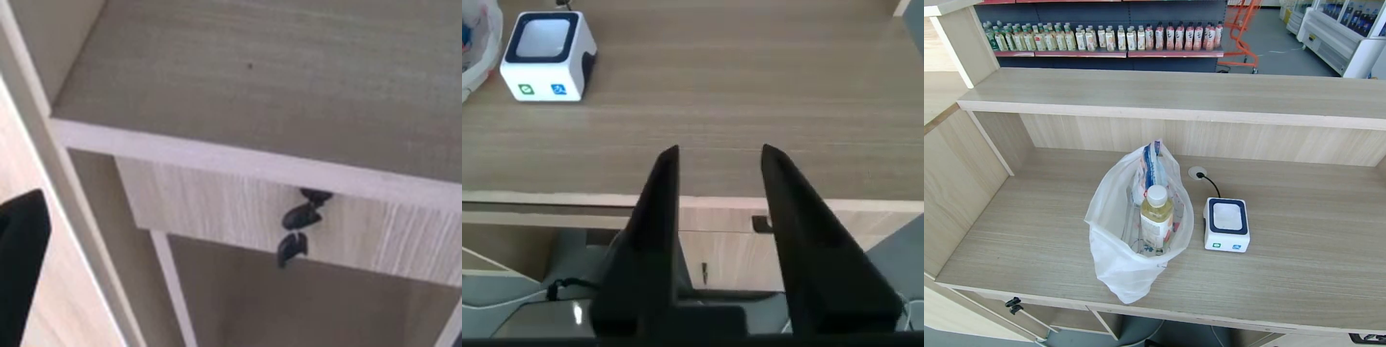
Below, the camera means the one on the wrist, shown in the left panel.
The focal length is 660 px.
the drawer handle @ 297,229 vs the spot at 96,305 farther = spot at 96,305
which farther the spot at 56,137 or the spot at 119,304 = spot at 119,304
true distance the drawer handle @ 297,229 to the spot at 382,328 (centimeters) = 58.6
